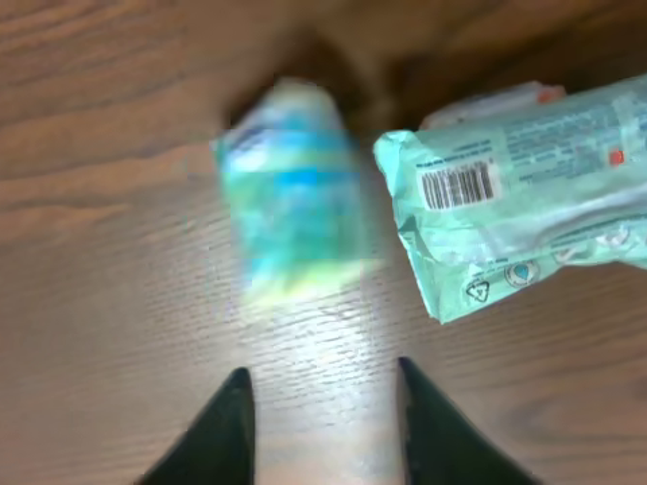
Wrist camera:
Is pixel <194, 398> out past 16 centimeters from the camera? yes
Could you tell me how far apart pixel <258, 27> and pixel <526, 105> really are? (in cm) 11.2 centimeters
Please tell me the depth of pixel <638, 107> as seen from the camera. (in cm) 14.8 centimeters
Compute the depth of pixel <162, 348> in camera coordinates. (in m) 0.244 meters
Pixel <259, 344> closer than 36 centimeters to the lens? yes
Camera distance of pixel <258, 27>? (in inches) 7.0 inches
